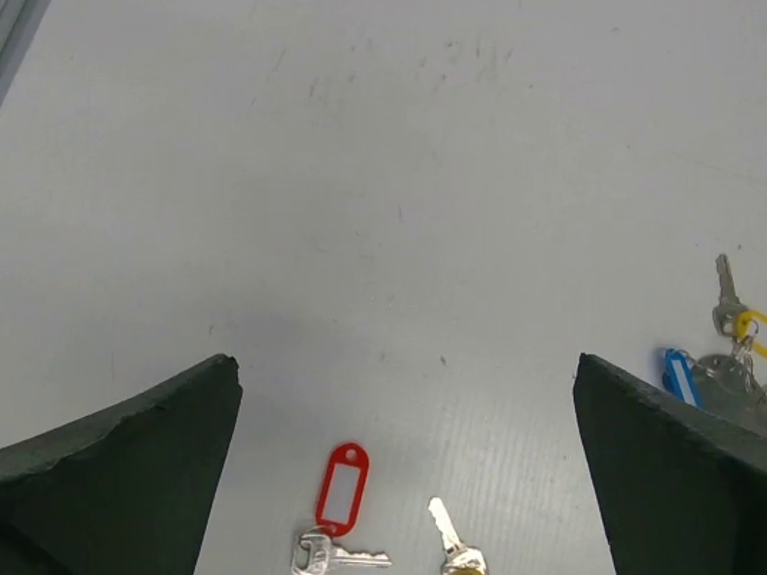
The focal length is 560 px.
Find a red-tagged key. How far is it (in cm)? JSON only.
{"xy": [347, 465], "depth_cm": 30.9}
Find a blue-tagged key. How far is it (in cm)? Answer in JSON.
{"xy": [680, 383], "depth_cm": 33.2}
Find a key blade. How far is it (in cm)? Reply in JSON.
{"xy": [453, 544], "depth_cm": 30.7}
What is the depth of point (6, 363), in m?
0.300
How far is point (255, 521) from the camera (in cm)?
29.9
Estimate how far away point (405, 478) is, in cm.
31.2
